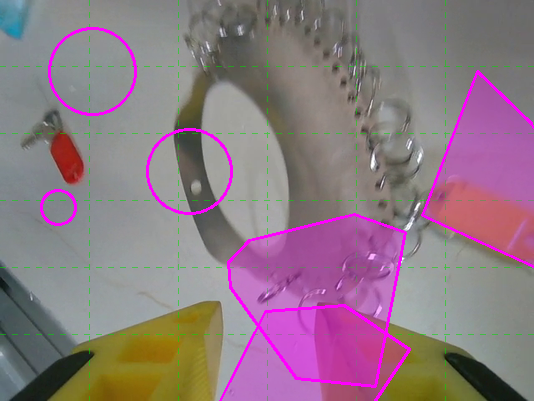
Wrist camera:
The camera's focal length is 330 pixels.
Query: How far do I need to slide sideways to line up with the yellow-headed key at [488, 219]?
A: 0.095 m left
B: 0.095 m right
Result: B
